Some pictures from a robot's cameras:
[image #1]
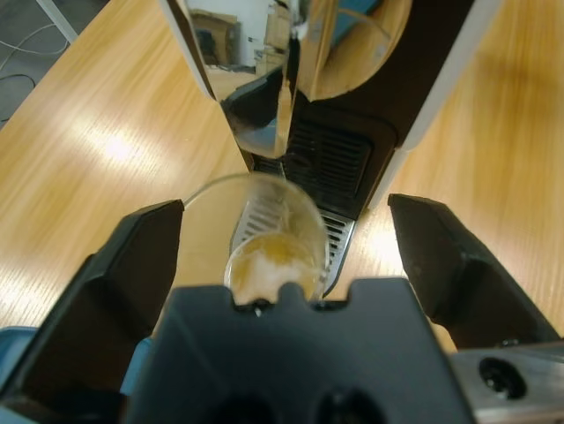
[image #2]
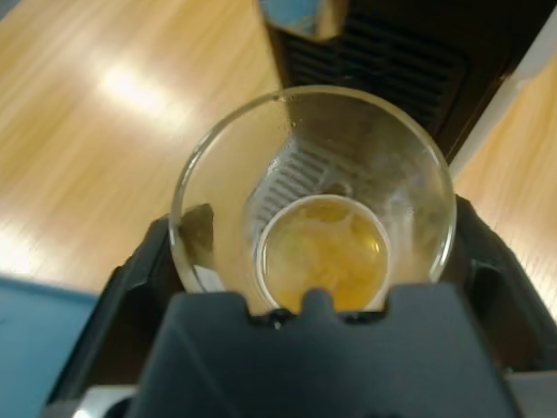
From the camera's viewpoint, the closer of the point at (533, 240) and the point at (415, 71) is the point at (415, 71).
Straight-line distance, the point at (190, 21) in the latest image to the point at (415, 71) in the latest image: 238 millimetres.
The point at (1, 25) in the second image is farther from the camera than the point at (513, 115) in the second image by 112 millimetres.
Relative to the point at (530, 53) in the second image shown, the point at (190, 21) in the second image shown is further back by 201 millimetres.
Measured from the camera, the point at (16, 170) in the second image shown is 250 millimetres away.
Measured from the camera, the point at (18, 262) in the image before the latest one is 231 millimetres away.
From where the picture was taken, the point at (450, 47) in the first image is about 68 millimetres away.
